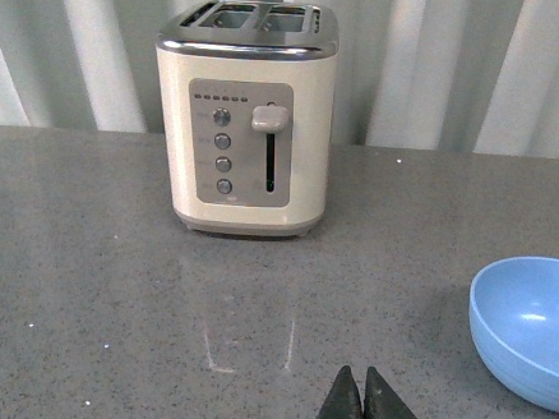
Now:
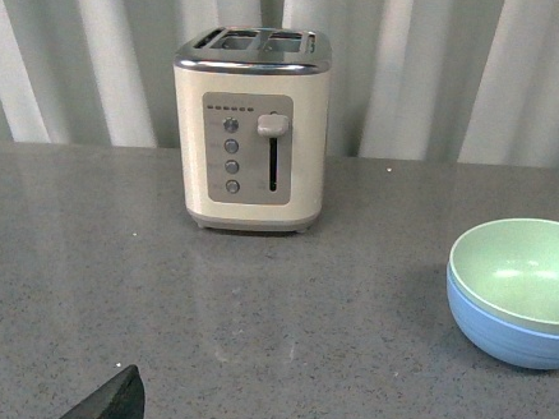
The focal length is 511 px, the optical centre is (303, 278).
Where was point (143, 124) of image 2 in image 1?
[130, 106]
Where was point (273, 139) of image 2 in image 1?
[271, 135]
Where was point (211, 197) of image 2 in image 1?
[200, 197]
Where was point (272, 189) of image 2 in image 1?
[269, 190]
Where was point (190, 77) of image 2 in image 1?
[175, 61]
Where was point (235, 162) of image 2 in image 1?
[227, 159]
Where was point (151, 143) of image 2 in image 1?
[139, 127]
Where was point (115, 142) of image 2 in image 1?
[100, 126]
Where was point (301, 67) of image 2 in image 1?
[304, 50]
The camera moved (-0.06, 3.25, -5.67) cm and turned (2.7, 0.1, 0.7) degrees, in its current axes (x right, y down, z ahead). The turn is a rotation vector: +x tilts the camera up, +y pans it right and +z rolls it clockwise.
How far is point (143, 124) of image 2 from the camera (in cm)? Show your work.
Match in image 1: (130, 106)
Lens distortion: small
Corrected for the turn = (130, 106) rotated by (-2.7, -0.1, -0.7) degrees = (130, 134)
Shift in x = 130 − 143 = -13 px
Pixels from centre = 130 − 303 = -173 px
Depth = (focal length × move right − pixels from centre × move ahead) / shift = (511 × (-0.06) − (-173) × (-5.67)) / (-13) = (-30.66 − 980.91) / (-13) = -1011.57 / (-13) = 77.8 cm
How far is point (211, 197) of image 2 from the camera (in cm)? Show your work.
Match in image 1: (200, 197)
Lens distortion: small
Corrected for the turn = (200, 197) rotated by (-2.7, -0.1, -0.7) degrees = (199, 223)
Shift in y = 223 − 197 = 26 px
Pixels from centre = 223 − 278 = -55 px
Depth = (focal length × move down − pixels from centre × move ahead) / shift = (511 × 3.25 − (-55) × (-5.67)) / 26 = (1660.75 − 311.85) / 26 = 1348.9 / 26 = 51.9 cm
